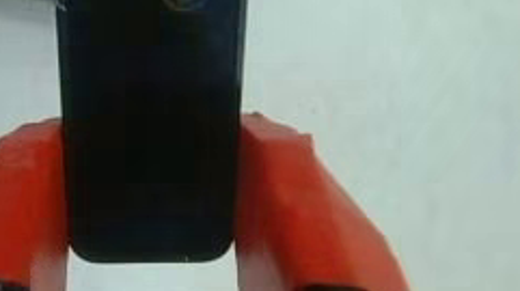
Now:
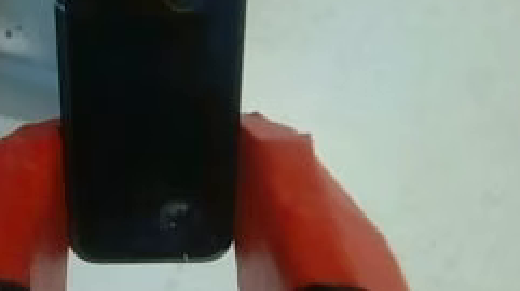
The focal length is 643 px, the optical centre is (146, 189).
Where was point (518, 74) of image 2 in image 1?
out of view
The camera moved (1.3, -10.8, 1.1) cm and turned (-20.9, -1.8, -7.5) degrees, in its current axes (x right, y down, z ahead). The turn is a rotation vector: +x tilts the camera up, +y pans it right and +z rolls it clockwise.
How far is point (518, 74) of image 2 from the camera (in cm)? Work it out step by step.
In image 1: out of view, so can't triangulate
Depth by eye ≈ 16.3 cm
